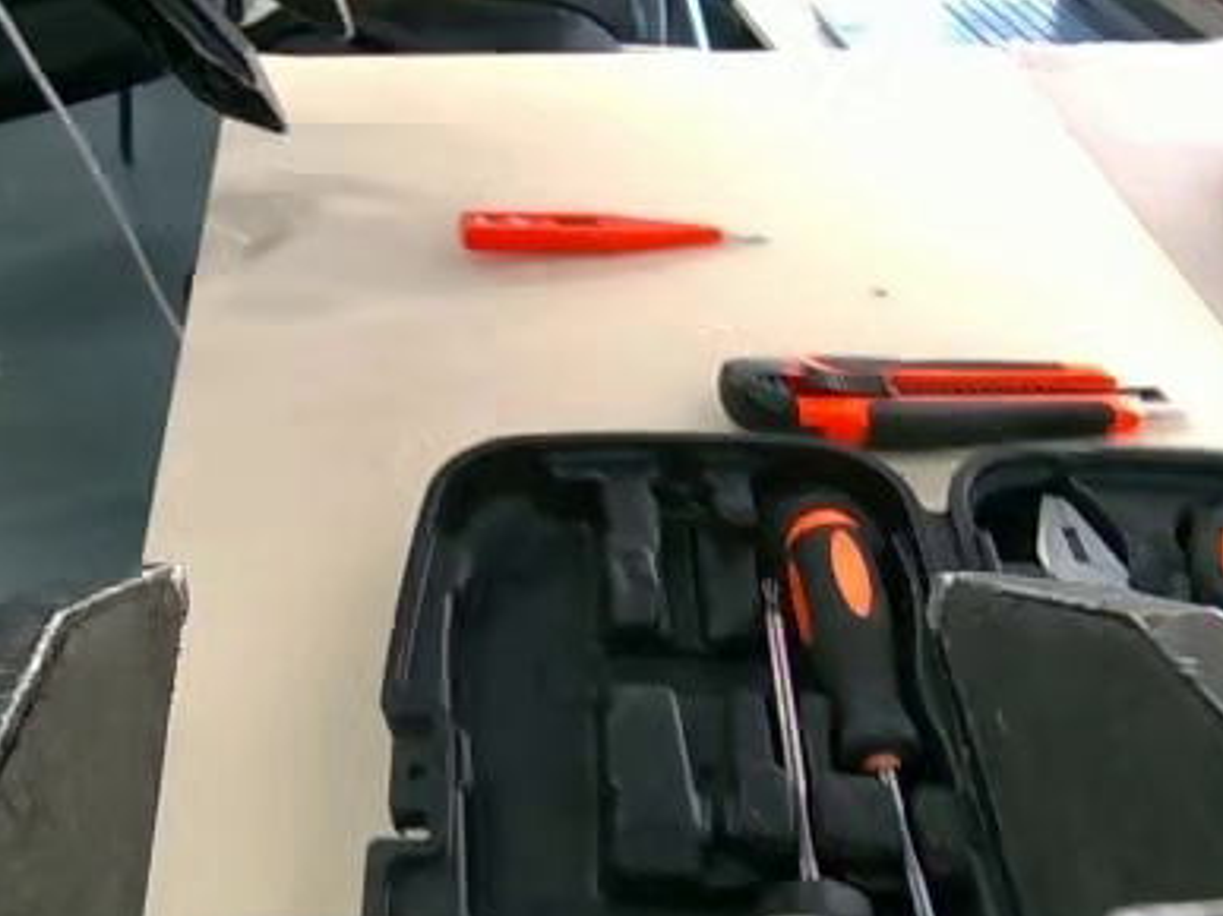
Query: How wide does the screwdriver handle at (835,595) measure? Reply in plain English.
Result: The true width of the screwdriver handle at (835,595) is 23 millimetres.
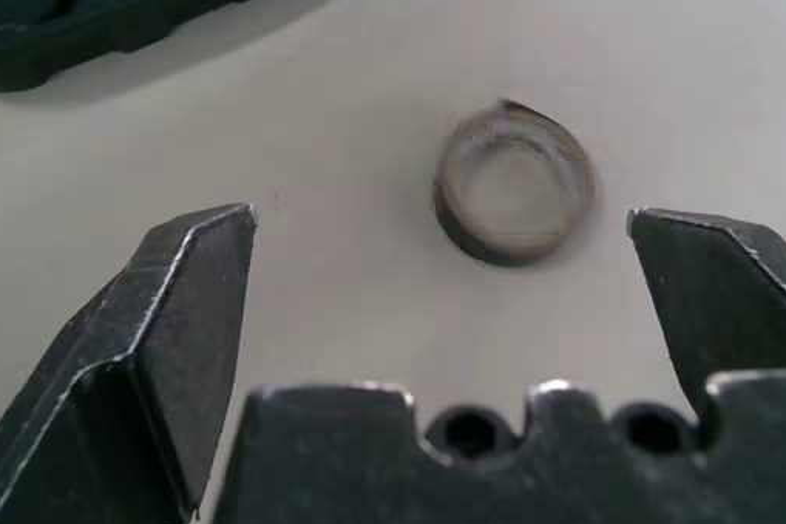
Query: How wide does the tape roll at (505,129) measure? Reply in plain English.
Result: The true width of the tape roll at (505,129) is 48 millimetres.
